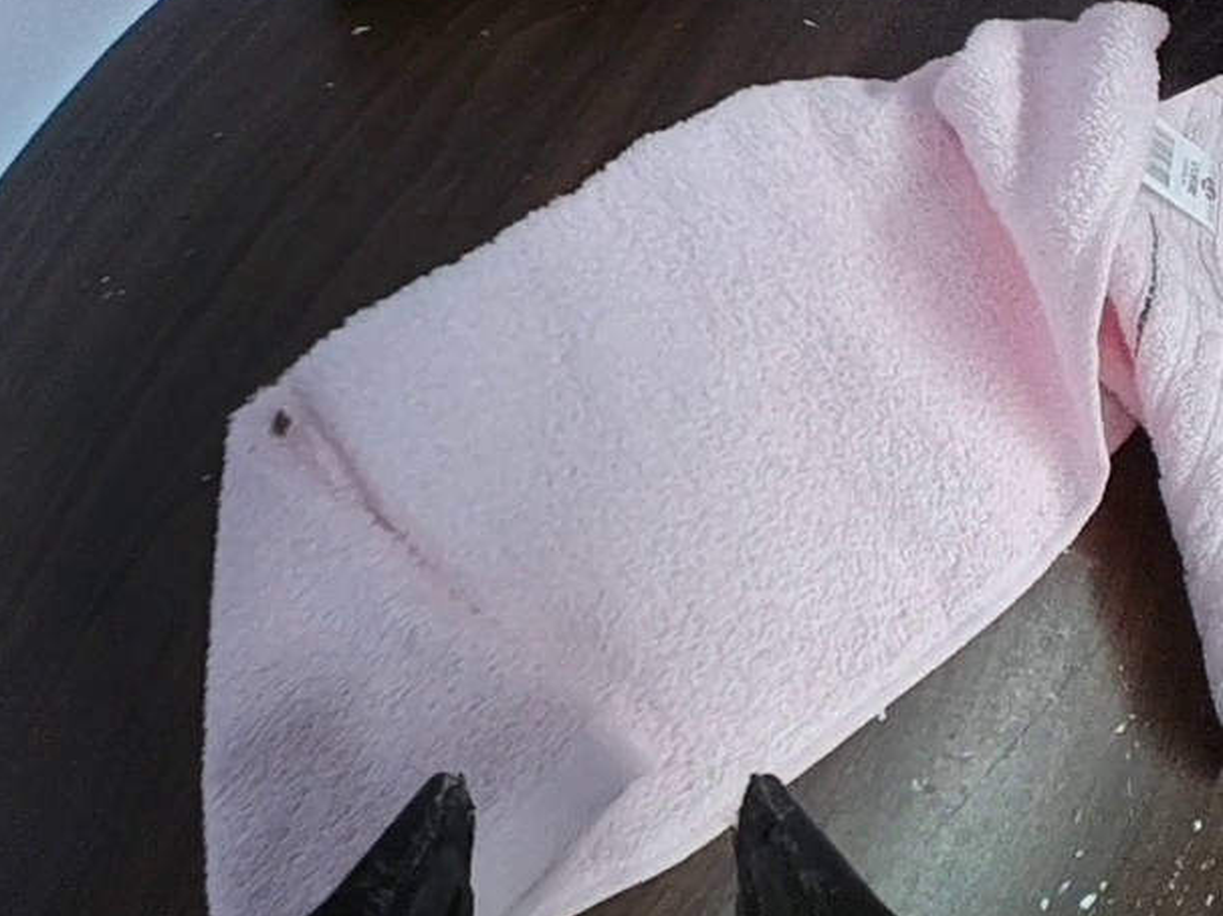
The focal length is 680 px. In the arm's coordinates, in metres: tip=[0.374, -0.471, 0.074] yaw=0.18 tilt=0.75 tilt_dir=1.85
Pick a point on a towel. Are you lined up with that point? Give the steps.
Towel: at (628, 507)
Going straight down, the gripper lands at: (620, 768)
Error right in the picture ≈ 0.002 m
Error up in the picture ≈ 0.061 m
Picture right, in the arm's axes = (cos(yaw), sin(yaw)) = (cos(0.18), sin(0.18)) = (0.984, 0.179)
Picture up, in the arm's axes = (-sin(yaw), cos(yaw)) = (-0.179, 0.984)
Move = error right · picture right + error up · picture up = 0.002 · (0.984, 0.179) + 0.061 · (-0.179, 0.984) = (-0.009, 0.060) m
Goal = tip + move = (0.374, -0.471) + (-0.009, 0.060) = (0.365, -0.411) m
Distance to move = √((-0.009)² + 0.060²) = 0.061 m
Lined up (within 0.02 m)? 0.061 ≥ 0.02, so no
